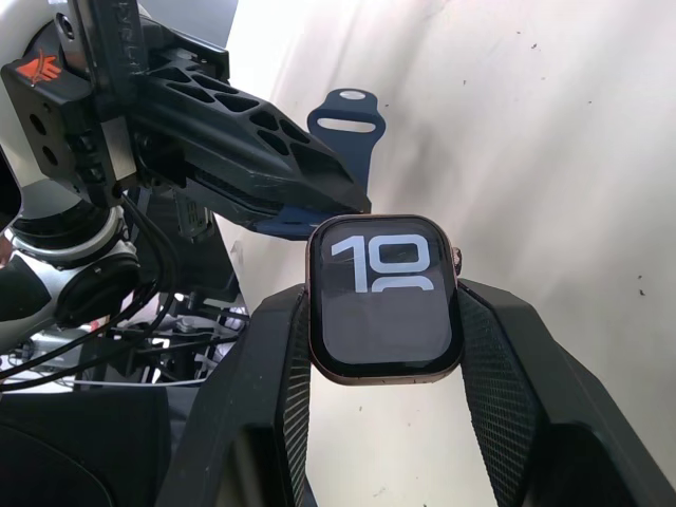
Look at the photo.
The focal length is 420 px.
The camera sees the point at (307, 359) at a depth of 3.6 inches.
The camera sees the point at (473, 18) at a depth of 6.9 inches.
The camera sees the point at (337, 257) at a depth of 3.9 inches.
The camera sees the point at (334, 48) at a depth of 11.7 inches.
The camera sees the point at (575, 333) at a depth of 4.4 inches.
